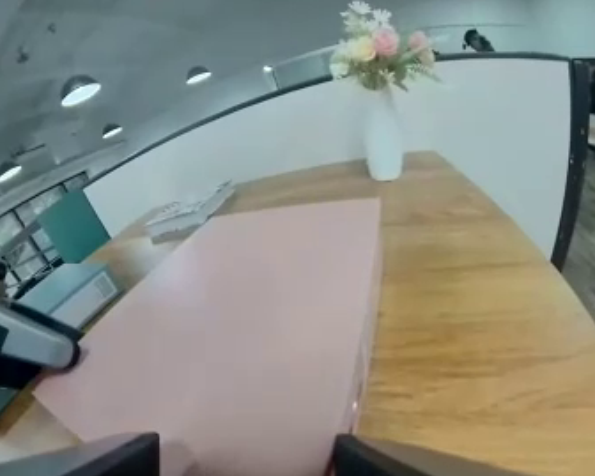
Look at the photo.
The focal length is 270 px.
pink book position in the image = column 236, row 330
